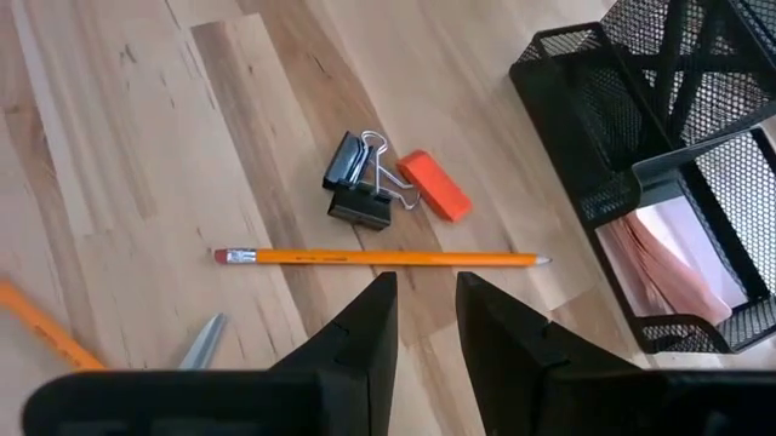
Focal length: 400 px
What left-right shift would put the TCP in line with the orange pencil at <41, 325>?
left by 174 millimeters
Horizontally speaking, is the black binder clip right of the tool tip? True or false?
false
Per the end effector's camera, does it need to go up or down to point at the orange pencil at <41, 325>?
down
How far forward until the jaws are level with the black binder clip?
110 millimeters
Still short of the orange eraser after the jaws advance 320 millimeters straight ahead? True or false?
false
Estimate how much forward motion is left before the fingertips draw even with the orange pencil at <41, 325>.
56 millimeters
